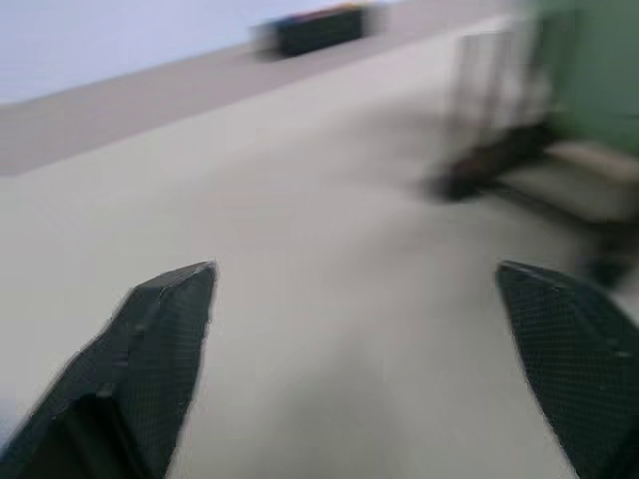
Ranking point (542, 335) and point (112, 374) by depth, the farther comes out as point (542, 335).
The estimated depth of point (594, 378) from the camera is 65 mm.
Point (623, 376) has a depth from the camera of 61 mm.
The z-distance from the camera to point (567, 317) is 73 mm.
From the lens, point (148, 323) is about 66 mm away.
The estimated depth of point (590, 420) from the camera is 67 mm.
